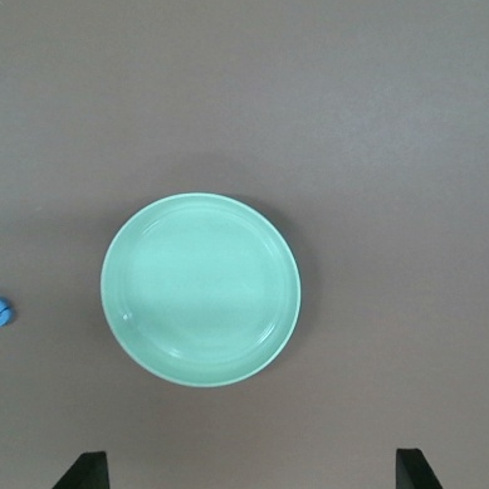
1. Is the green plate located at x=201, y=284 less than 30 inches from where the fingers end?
Yes
